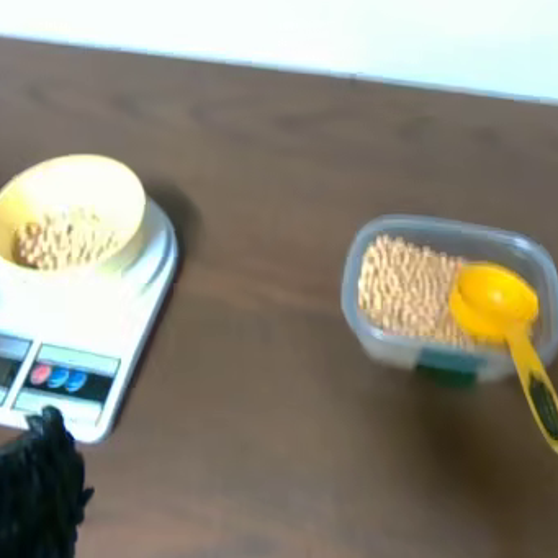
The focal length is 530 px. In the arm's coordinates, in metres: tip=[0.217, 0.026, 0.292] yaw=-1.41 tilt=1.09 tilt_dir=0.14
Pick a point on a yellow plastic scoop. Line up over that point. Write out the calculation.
Yellow plastic scoop: at (491, 295)
Spot straight below the gripper: below the picture
Gap right in the picture ≈ 0.131 m
Gap up in the picture ≈ 0.195 m
Picture right, in the arm's axes = (cos(yaw), sin(yaw)) = (cos(-1.41), sin(-1.41)) = (0.160, -0.987)
Picture up, in the arm's axes = (-sin(yaw), cos(yaw)) = (0.987, 0.160)
Move = gap right × picture right + gap up × picture up = 0.131 × (0.160, -0.987) + 0.195 × (0.987, 0.160) = (0.213, -0.098) m
New position = tip + move = (0.217, 0.026) + (0.213, -0.098) = (0.430, -0.072) m
Length of the move = √(0.213² + (-0.098)²) = 0.234 m
Lined up before the move (within 0.02 m)? 0.234 ≥ 0.02, so no
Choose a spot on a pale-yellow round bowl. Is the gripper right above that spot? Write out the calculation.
Pale-yellow round bowl: at (89, 182)
Spot straight below the gripper: below the picture
Gap right in the picture ≈ -0.195 m
Gap up in the picture ≈ 0.295 m
Picture right, in the arm's axes = (cos(yaw), sin(yaw)) = (cos(-1.41), sin(-1.41)) = (0.160, -0.987)
Picture up, in the arm's axes = (-sin(yaw), cos(yaw)) = (0.987, 0.160)
Move = gap right × picture right + gap up × picture up = -0.195 × (0.160, -0.987) + 0.295 × (0.987, 0.160) = (0.260, 0.240) m
New position = tip + move = (0.217, 0.026) + (0.260, 0.240) = (0.477, 0.266) m
Length of the move = √(0.260² + 0.240²) = 0.354 m
Lined up (within 0.02 m)? 0.354 ≥ 0.02, so no
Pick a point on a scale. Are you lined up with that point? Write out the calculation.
Scale: at (38, 347)
Spot straight below the gripper: below the picture
Gap right in the picture ≈ -0.212 m
Gap up in the picture ≈ 0.163 m
Picture right, in the arm's axes = (cos(yaw), sin(yaw)) = (cos(-1.41), sin(-1.41)) = (0.160, -0.987)
Picture up, in the arm's axes = (-sin(yaw), cos(yaw)) = (0.987, 0.160)
Move = gap right × picture right + gap up × picture up = -0.212 × (0.160, -0.987) + 0.163 × (0.987, 0.160) = (0.127, 0.235) m
New position = tip + move = (0.217, 0.026) + (0.127, 0.235) = (0.344, 0.261) m
Length of the move = √(0.127² + 0.235²) = 0.267 m
Lined up (within 0.02 m)? 0.267 ≥ 0.02, so no
